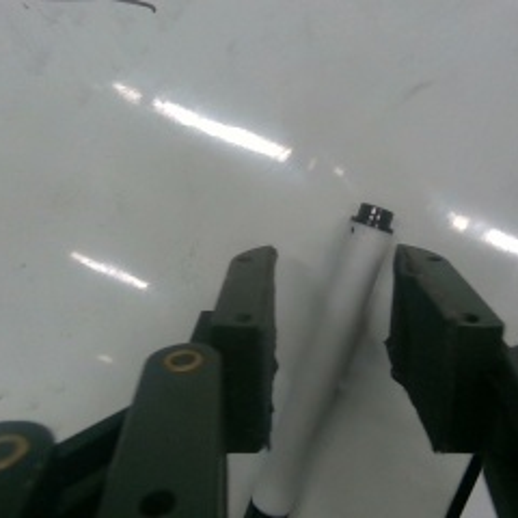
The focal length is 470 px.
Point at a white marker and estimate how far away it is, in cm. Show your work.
Location: (322, 361)
Edges: (302, 356), (342, 372)
Apparent size = √((342 − 302)² + (372 − 356)²) = 43 px
Physical size ≈ 1.0 cm
Distance = focal length × physical size ÷ apparent size = 470 × 1.0 ÷ 43 = 10.9 cm
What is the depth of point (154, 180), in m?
0.119
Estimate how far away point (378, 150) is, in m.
0.112
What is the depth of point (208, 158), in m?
0.117
